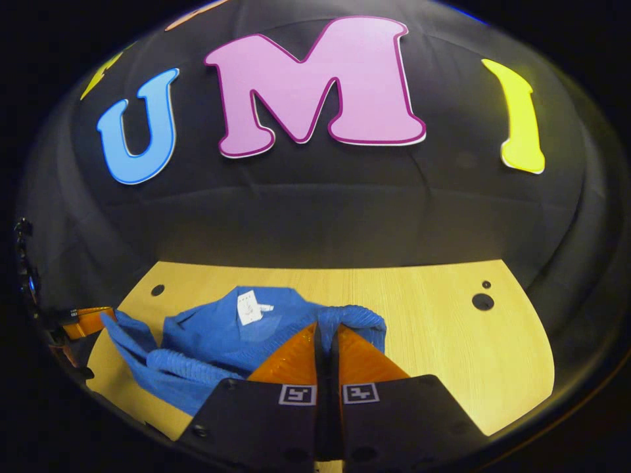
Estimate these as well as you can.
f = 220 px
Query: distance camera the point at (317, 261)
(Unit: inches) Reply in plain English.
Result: The point at (317, 261) appears at a camera distance of 19.9 inches.
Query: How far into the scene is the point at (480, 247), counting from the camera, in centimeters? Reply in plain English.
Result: The point at (480, 247) appears at a camera distance of 41.3 centimeters.
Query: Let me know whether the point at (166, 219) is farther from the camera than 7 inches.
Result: yes
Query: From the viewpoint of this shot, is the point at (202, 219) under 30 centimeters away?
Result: no
